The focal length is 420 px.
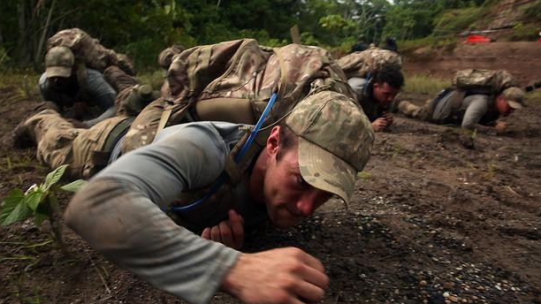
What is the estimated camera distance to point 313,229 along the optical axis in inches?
85.9

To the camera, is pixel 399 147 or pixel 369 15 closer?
pixel 399 147

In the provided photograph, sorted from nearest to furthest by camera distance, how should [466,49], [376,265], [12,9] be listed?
[376,265] → [12,9] → [466,49]

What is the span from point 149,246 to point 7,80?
5551 mm

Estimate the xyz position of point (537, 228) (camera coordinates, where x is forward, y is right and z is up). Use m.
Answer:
(2.45, 1.53, -0.44)

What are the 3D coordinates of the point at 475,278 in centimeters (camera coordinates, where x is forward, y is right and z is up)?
(188, 90, -56)

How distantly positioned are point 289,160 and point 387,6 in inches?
1138

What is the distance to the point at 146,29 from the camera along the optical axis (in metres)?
7.92

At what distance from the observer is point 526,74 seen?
31.2 feet

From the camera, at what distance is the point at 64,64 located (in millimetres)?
3683

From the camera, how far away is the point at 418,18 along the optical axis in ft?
69.9

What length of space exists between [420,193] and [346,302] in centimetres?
136

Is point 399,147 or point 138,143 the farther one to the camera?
point 399,147

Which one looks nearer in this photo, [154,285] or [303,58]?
[154,285]

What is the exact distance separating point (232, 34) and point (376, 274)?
16450 millimetres

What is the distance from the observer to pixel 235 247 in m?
1.68

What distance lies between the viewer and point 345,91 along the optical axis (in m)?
1.99

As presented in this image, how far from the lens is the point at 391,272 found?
188cm

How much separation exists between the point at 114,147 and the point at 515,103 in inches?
186

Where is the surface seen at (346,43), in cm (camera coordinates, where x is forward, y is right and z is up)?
(1534, 276, 397)

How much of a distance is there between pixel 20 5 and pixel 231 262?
678cm

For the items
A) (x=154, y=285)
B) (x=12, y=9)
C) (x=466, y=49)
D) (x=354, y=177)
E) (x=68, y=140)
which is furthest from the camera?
(x=466, y=49)

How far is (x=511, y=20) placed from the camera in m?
13.0
